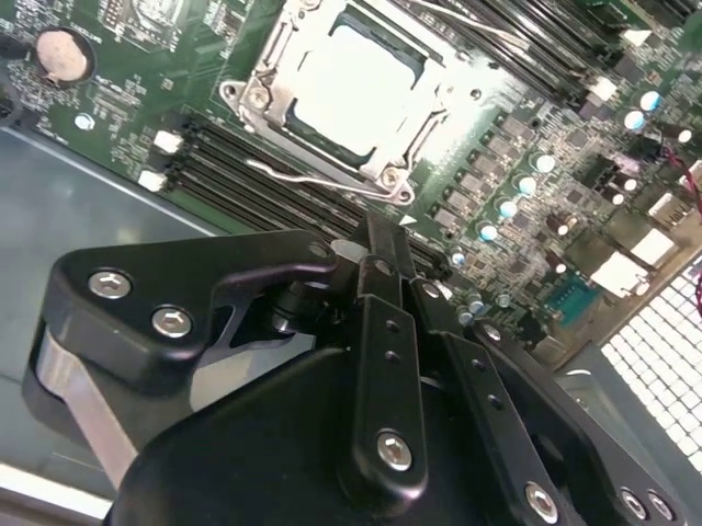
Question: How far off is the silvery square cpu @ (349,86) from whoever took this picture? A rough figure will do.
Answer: about 19 cm

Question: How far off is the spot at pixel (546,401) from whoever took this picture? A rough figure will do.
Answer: about 10 cm

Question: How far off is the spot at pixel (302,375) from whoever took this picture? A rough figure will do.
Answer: about 8 cm

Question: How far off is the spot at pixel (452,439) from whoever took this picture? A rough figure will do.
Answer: about 8 cm

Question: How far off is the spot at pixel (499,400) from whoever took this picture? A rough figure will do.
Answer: about 9 cm

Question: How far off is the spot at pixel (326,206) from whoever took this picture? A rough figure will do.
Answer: about 22 cm

